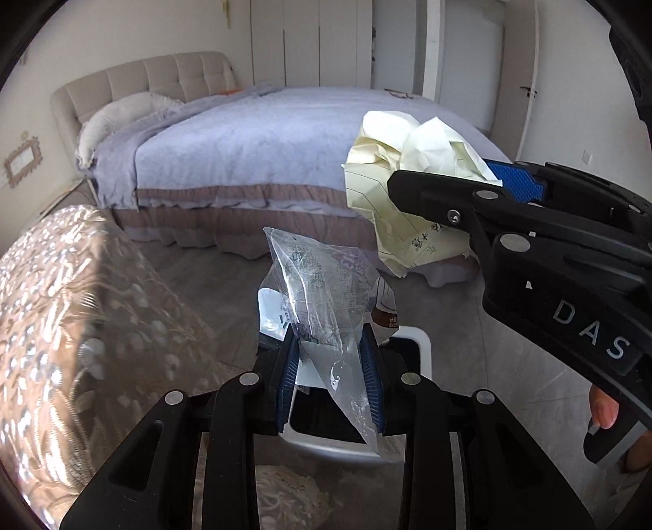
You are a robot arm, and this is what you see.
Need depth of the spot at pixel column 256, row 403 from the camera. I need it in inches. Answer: about 2.6 in
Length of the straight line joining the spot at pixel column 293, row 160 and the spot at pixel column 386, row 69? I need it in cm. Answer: about 360.0 cm
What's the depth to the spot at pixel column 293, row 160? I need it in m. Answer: about 0.613 m
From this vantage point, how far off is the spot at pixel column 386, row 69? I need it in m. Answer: about 2.743 m
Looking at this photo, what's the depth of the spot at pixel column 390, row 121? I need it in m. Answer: about 0.098 m
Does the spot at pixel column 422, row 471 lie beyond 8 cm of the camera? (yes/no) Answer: no
